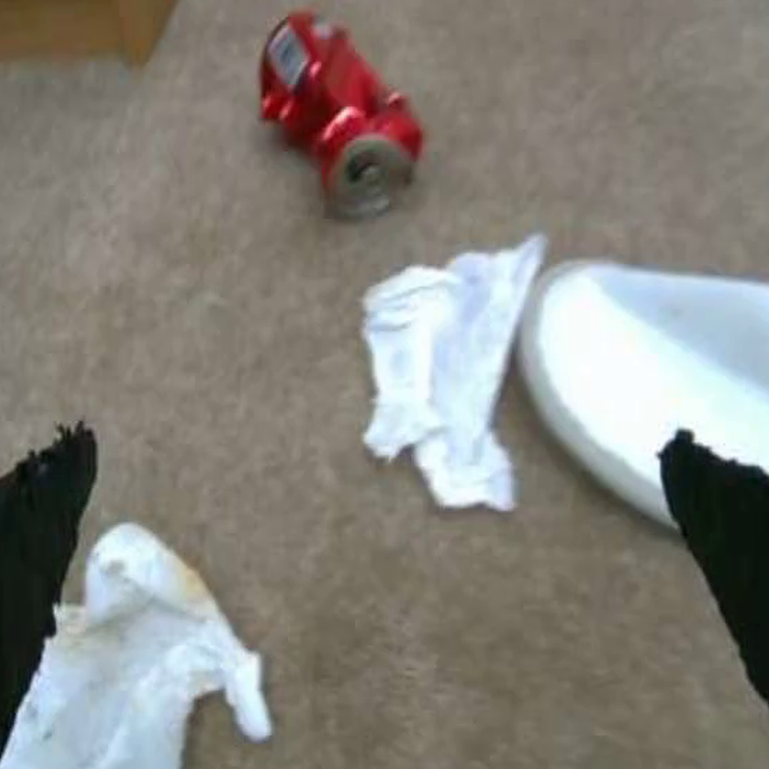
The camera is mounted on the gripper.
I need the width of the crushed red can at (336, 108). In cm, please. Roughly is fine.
7 cm.
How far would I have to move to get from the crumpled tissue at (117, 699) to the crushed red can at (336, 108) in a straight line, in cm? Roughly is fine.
28 cm.
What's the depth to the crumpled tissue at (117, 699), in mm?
271 mm.
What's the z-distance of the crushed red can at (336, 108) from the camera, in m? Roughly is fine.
0.41 m.
